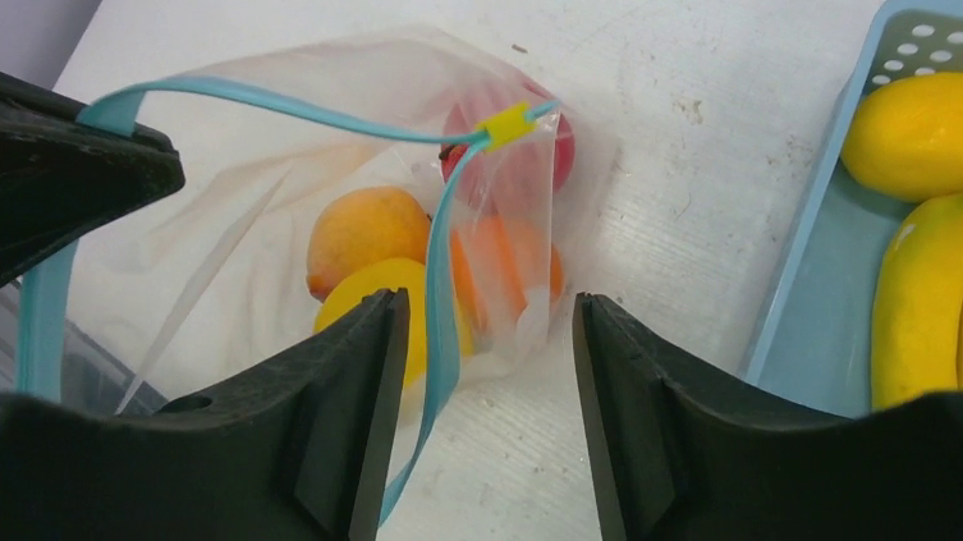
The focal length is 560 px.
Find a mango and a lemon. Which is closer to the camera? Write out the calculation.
Mango: at (368, 228), depth ~ 30.1 cm
Lemon: at (940, 132), depth ~ 25.7 cm
Compare the depths: 25.7 < 30.1
Closer to the camera: lemon
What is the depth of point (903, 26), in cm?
25.7
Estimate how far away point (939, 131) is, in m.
0.257
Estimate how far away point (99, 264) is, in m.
0.452
